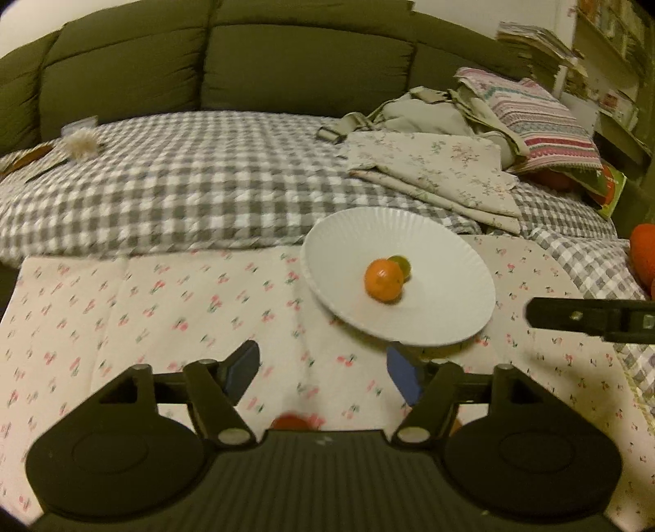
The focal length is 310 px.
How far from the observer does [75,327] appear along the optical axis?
0.784 feet

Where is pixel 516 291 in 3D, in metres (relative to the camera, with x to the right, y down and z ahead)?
(0.256, 0.022, 0.347)

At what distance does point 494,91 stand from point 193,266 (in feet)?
2.364

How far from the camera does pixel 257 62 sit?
0.646m

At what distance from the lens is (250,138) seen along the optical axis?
500 millimetres

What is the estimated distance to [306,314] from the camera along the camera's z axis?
0.294m

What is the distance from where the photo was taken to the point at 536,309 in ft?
0.501

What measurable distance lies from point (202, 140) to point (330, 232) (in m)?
0.325

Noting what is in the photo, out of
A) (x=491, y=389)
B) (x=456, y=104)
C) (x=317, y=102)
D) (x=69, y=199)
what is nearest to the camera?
(x=491, y=389)

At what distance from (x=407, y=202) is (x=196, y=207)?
28.0cm

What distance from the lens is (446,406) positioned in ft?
0.234

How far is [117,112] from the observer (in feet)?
1.976

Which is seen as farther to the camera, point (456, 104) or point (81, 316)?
point (456, 104)

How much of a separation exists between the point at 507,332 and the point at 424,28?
0.912 meters

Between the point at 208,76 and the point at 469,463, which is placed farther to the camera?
the point at 208,76

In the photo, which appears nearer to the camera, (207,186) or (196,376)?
(196,376)

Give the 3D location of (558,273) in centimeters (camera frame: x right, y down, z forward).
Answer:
(34.6, -0.1, 35.1)

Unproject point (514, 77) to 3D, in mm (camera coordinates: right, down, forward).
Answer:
(679, -703, 750)

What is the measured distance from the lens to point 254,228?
1.148 feet

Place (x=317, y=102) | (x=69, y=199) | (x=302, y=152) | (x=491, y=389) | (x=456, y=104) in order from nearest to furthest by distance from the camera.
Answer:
(x=491, y=389) → (x=69, y=199) → (x=302, y=152) → (x=456, y=104) → (x=317, y=102)

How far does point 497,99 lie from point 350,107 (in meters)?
0.380

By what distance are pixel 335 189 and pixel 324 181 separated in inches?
0.78

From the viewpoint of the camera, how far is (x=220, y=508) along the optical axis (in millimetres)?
38
